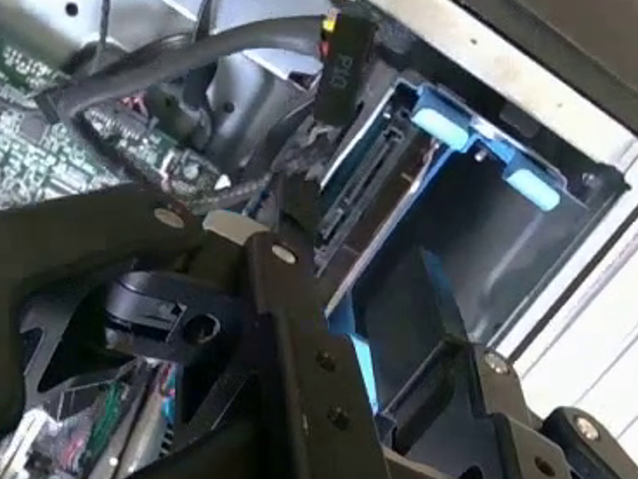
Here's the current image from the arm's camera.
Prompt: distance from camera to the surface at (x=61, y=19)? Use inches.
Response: Looks like 12.6 inches.

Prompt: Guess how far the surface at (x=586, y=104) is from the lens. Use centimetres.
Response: Somewhere near 17.5 centimetres.

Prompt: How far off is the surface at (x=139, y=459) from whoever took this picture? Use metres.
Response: 0.267 metres, roughly.

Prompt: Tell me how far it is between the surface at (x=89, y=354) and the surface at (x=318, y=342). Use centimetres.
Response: Around 3.3 centimetres.

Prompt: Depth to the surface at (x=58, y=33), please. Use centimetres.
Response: The camera is 32.1 centimetres from the surface at (x=58, y=33).

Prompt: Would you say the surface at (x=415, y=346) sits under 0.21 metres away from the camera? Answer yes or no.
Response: yes

